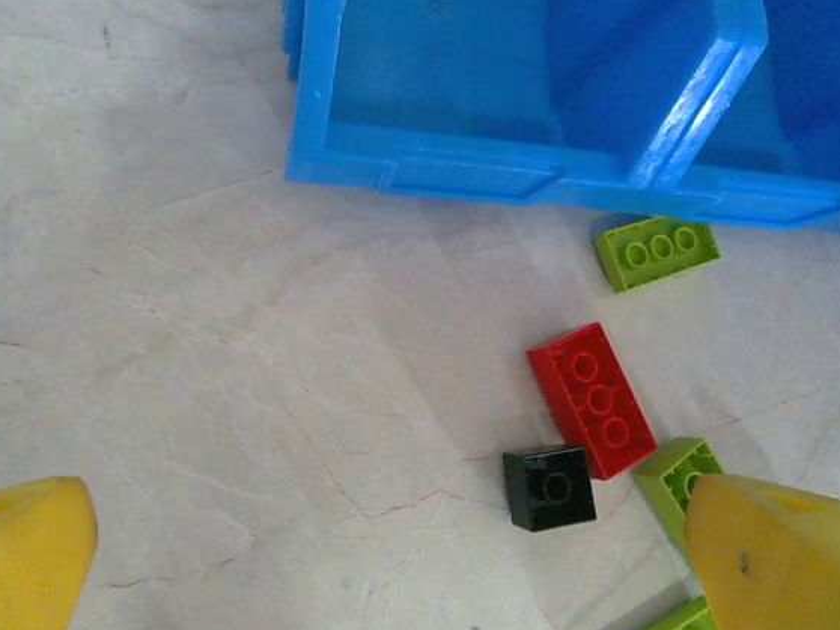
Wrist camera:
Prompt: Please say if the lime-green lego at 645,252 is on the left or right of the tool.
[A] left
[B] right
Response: [B]

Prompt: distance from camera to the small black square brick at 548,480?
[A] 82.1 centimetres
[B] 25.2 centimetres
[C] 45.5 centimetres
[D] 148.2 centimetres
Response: [B]

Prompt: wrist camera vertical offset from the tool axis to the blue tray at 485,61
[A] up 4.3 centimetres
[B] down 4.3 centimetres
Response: [A]

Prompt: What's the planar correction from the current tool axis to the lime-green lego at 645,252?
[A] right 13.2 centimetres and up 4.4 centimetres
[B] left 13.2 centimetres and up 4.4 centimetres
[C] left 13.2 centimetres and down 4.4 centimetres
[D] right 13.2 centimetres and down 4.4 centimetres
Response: [D]

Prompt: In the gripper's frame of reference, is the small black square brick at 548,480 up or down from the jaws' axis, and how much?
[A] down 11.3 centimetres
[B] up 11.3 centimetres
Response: [A]

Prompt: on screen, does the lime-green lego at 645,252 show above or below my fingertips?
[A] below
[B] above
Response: [B]

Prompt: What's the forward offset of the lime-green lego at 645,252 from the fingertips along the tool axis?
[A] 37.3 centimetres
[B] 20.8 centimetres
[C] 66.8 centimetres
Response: [B]

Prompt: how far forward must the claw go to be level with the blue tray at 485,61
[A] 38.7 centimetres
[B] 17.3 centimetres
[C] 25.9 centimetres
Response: [C]

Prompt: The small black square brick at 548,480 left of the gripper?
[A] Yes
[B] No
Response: [B]

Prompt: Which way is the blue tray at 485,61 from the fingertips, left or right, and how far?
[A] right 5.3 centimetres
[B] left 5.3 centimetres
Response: [A]

